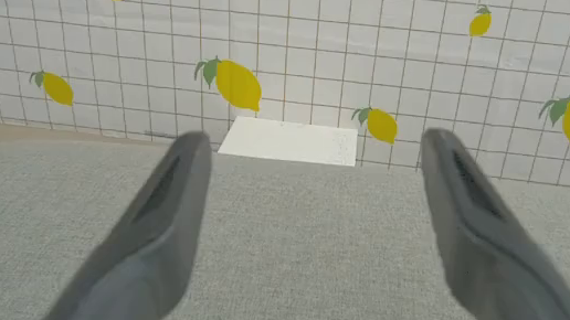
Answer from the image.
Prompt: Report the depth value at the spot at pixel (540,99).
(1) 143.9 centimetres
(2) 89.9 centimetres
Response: (2)

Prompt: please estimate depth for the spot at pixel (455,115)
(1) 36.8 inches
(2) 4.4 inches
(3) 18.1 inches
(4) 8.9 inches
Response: (1)

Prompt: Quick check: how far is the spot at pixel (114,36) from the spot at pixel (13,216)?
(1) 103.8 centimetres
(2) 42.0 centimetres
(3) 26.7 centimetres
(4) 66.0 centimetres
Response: (4)

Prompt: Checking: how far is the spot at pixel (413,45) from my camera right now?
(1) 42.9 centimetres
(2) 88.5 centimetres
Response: (2)

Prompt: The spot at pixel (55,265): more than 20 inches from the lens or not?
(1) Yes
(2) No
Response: (2)

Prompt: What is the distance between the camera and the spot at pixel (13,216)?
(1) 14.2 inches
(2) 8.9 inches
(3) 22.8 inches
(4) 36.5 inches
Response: (1)

